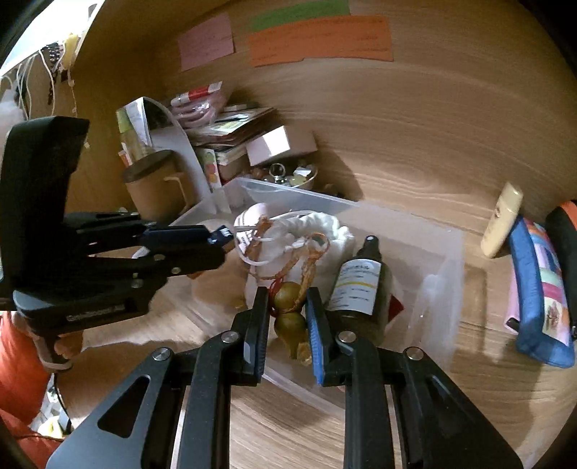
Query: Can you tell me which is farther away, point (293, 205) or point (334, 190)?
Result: point (334, 190)
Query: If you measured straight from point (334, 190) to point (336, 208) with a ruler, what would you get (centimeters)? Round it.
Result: 13
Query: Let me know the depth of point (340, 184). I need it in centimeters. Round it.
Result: 33
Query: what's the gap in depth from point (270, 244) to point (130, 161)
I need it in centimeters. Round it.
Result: 16
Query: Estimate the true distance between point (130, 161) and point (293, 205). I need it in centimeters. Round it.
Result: 30
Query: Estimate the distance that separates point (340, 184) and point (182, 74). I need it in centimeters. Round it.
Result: 39
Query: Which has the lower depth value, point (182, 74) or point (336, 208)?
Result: point (336, 208)
